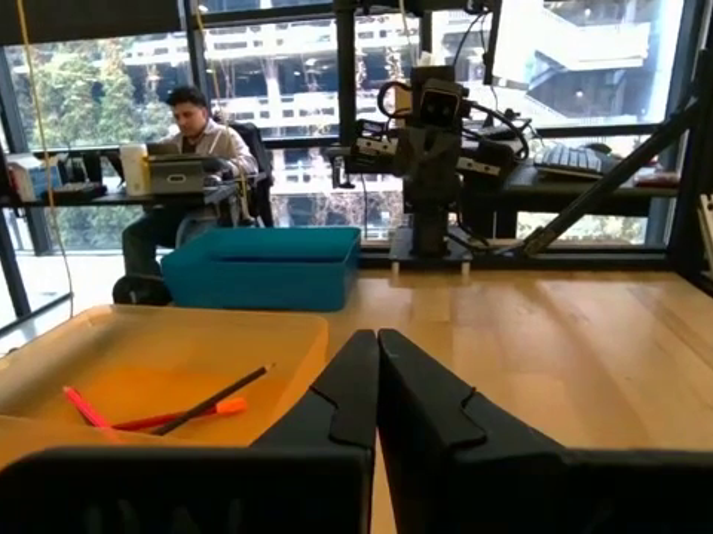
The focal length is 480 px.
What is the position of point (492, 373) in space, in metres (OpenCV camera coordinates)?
(0.129, 0.102, 0.465)

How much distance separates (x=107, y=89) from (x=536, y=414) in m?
3.73

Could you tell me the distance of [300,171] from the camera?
10.902 ft

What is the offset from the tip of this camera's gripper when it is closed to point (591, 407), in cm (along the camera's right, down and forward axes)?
(19.2, 9.8, 30.0)

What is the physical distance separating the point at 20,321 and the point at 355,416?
10.727 ft

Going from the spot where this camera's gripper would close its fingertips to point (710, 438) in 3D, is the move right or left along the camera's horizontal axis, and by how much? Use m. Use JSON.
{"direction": "right", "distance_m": 0.260}

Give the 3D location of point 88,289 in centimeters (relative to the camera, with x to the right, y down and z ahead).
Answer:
(-177.3, 15.3, 308.1)

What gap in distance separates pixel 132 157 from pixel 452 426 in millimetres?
2245

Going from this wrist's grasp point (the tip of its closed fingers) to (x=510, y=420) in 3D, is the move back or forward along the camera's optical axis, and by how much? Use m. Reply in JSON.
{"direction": "back", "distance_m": 0.045}

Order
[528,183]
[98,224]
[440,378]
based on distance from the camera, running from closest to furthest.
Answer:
1. [440,378]
2. [528,183]
3. [98,224]

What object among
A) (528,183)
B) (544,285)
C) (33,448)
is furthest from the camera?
(528,183)

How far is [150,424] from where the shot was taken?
1.275ft

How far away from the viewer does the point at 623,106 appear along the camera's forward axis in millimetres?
3052

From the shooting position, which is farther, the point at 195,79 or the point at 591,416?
the point at 195,79

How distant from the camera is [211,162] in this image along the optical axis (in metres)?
2.12

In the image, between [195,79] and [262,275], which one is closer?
[262,275]

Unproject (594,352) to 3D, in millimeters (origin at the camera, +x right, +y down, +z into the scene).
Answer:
(242, 87, 497)

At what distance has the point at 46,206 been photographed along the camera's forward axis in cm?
207.2

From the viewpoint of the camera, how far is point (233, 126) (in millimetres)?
2856

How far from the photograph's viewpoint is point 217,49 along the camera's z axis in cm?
312.8

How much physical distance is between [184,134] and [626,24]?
8.723ft

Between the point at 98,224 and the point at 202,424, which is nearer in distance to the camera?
the point at 202,424

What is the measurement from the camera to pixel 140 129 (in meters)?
3.35

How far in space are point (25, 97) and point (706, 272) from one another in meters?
4.20

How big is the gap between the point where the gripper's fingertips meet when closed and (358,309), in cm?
51.1

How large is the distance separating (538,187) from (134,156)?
169.7 cm

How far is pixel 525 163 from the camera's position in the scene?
1.17 metres
